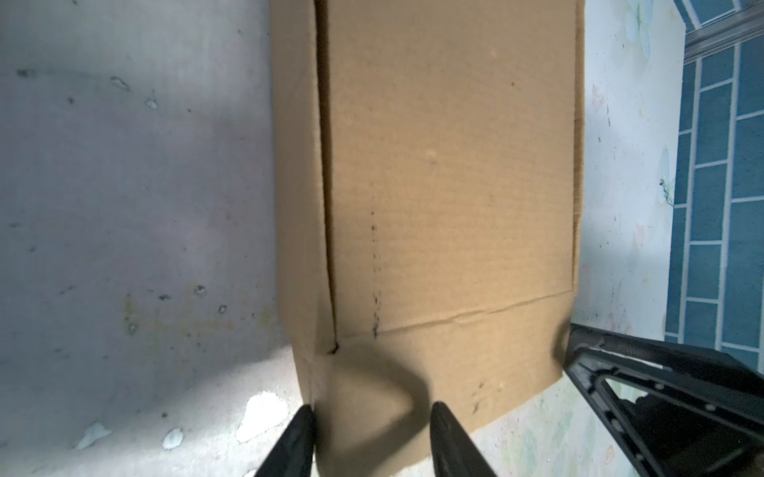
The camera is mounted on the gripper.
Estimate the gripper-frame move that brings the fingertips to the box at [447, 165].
Right by 1.1 inches, up by 2.9 inches, forward by 1.5 inches
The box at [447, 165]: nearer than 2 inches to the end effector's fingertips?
No
